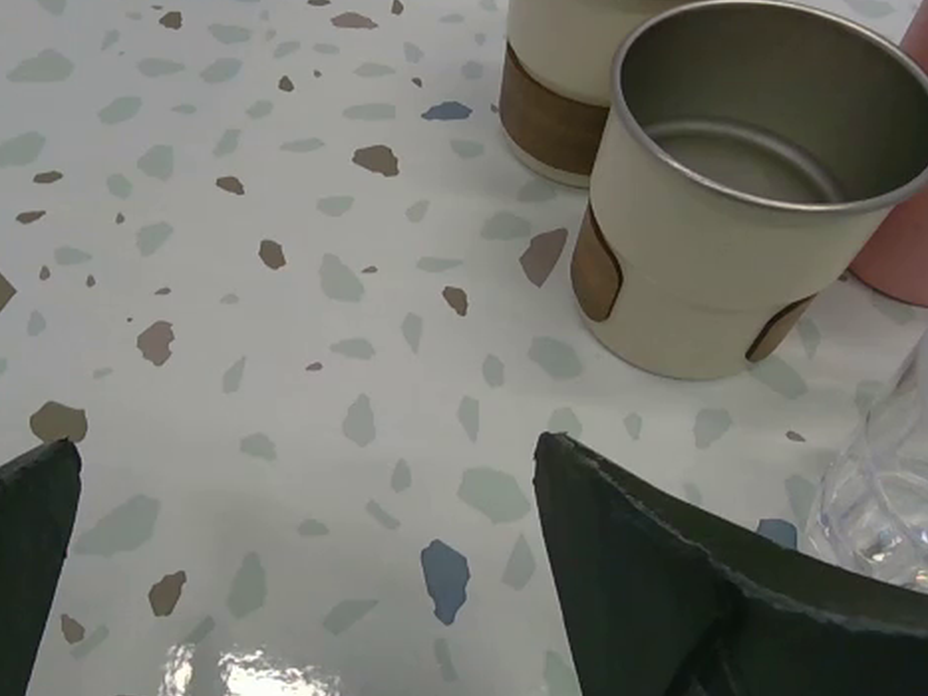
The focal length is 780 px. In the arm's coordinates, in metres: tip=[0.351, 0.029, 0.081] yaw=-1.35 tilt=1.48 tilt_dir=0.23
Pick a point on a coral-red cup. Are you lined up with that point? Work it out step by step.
Coral-red cup: pixel (921, 259)
Going straight down, the gripper lands at: (336, 578)
Error right in the image ≈ 0.177 m
Error up in the image ≈ 0.084 m
Image right, in the arm's axes = (cos(yaw), sin(yaw)) = (cos(-1.35), sin(-1.35)) = (0.219, -0.976)
Image up, in the arm's axes = (-sin(yaw), cos(yaw)) = (0.976, 0.219)
Move = error right × image right + error up × image up = 0.177 × (0.219, -0.976) + 0.084 × (0.976, 0.219) = (0.121, -0.154) m
Goal = tip + move = (0.351, 0.029) + (0.121, -0.154) = (0.472, -0.125) m
Length of the move = √(0.121² + (-0.154)²) = 0.196 m
Lined up (within 0.02 m)? 0.196 ≥ 0.02, so no
